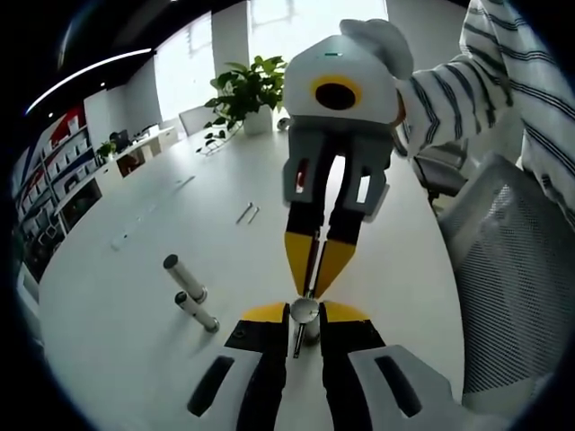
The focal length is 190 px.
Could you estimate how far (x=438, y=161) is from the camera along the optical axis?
1.215 m

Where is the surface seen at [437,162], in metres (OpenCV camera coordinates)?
(1.114, -0.471, 1.212)

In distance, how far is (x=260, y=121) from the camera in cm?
71.6

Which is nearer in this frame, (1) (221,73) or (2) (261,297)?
(2) (261,297)

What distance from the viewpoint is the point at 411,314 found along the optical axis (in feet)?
0.519

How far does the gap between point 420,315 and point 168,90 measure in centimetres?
433.3

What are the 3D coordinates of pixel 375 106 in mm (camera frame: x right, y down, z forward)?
(43, -66, 91)

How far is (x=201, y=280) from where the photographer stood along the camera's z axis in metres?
0.208

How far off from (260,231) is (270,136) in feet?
1.798

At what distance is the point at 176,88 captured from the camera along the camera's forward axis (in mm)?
2307

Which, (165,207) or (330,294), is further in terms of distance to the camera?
(165,207)

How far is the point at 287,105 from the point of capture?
10.9 centimetres

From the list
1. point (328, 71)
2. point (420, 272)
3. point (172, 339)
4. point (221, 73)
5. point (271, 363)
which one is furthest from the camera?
point (221, 73)

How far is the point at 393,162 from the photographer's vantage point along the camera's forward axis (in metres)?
0.451

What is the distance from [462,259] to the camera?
0.693 ft

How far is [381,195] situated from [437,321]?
159 millimetres

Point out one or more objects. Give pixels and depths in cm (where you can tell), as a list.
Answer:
- thin cotter pin (297, 345)
- potted plant (247, 89): 61.6 cm

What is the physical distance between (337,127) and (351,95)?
39 mm
